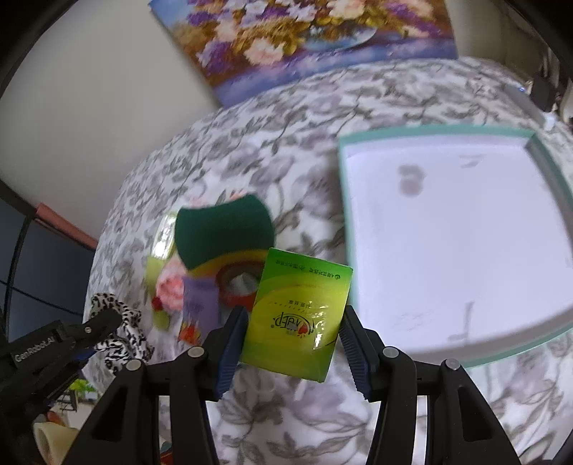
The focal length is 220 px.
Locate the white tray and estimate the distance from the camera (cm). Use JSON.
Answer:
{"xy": [451, 229], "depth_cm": 16.1}

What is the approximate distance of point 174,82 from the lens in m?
0.39

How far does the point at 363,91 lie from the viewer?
0.906 feet

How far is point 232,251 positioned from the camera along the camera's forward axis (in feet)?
0.64

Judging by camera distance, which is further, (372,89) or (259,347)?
(372,89)

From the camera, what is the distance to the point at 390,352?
0.07 meters

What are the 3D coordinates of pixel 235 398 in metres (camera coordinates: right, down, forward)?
(-0.055, 0.147, 0.180)

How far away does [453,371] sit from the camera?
0.06 metres

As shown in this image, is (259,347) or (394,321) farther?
(394,321)

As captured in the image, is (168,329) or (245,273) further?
(168,329)

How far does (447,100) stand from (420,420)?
405 mm

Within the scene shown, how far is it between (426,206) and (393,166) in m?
0.06

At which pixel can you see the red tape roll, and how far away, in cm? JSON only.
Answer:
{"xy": [238, 283], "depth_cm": 20.1}

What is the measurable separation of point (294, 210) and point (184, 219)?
117 mm

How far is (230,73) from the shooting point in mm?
359

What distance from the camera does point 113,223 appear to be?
0.49 meters

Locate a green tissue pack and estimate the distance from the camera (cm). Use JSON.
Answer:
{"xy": [297, 315], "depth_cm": 10.0}

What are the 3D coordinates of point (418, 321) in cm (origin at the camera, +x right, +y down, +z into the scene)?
(10.3, 5.6, 14.9)

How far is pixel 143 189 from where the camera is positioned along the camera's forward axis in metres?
0.46

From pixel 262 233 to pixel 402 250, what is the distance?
5.07 inches
